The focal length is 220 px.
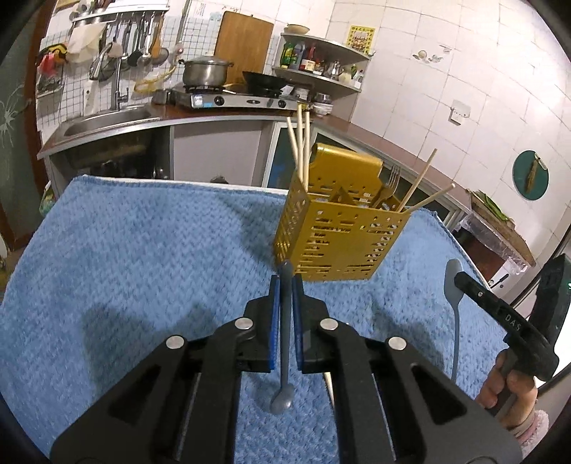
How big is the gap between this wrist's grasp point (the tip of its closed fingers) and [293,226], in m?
0.14

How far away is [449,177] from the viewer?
4.139 feet

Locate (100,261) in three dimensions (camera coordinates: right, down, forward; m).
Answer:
(-0.257, 0.047, 0.223)

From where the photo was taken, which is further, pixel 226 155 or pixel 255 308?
pixel 226 155

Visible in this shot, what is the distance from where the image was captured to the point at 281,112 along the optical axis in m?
1.22

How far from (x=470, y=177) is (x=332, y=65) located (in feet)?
4.35

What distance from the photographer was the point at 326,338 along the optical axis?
7.4 centimetres

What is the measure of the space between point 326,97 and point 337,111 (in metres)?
0.17

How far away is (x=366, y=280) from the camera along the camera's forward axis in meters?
0.33

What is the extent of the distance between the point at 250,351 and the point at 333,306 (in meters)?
0.23

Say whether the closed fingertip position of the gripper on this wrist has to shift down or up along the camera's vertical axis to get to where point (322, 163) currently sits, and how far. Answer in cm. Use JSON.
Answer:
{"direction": "up", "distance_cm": 11.7}

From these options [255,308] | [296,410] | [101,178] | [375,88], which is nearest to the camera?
[255,308]

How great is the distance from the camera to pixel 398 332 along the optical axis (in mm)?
261

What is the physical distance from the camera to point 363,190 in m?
0.31

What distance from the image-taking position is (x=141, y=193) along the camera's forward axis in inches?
13.88

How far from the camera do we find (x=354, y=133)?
51.28 inches

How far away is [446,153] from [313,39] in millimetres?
1290

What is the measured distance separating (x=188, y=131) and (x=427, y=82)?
1639 millimetres

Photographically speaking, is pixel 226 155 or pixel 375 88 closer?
pixel 226 155

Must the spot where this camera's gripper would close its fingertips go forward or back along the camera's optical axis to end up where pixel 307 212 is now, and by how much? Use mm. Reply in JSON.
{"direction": "forward", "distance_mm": 94}

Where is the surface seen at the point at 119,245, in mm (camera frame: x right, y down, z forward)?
(-241, 26, 255)

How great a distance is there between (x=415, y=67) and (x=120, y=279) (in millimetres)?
1968

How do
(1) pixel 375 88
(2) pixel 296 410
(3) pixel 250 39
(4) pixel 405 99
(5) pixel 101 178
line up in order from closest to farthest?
(2) pixel 296 410 < (5) pixel 101 178 < (3) pixel 250 39 < (4) pixel 405 99 < (1) pixel 375 88

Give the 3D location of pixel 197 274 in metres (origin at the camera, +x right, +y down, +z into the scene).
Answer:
(-0.113, 0.060, 0.264)

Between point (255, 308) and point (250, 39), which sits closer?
point (255, 308)

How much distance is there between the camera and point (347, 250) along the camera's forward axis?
27.5 cm

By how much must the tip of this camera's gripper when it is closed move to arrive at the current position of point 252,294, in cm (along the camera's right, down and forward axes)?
(-4.1, 4.8, 13.4)
